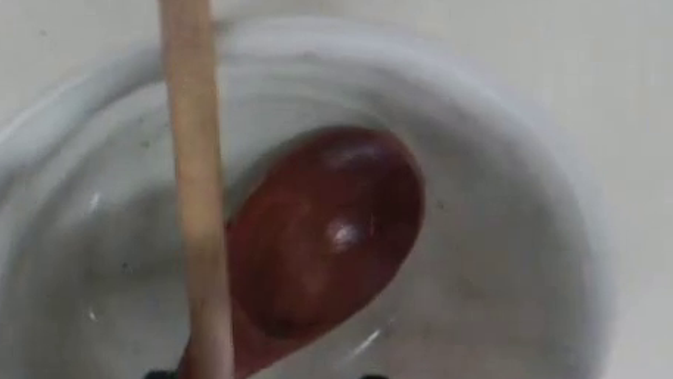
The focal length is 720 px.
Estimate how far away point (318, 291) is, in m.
0.16
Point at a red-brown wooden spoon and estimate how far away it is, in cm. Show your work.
Position in the image: (326, 230)
Endpoints: (251, 195), (362, 306)
Apparent span = √((362 - 251)² + (306 - 195)²) = 157 px
Physical span ≈ 3.6 cm
Depth = focal length · physical span / apparent span = 720 · 3.6 / 157 = 16.5 cm
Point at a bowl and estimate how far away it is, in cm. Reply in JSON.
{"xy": [47, 297], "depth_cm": 16.4}
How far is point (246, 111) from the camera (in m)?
0.16
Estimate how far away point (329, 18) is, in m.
0.16
